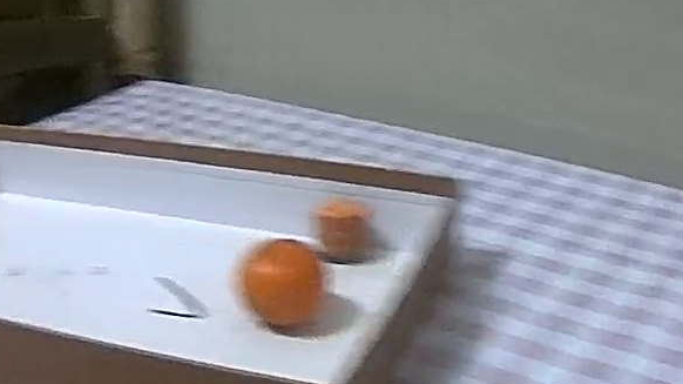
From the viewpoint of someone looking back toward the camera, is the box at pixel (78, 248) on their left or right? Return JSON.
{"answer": "right"}
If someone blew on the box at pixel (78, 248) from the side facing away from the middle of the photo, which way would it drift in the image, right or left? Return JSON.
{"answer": "right"}
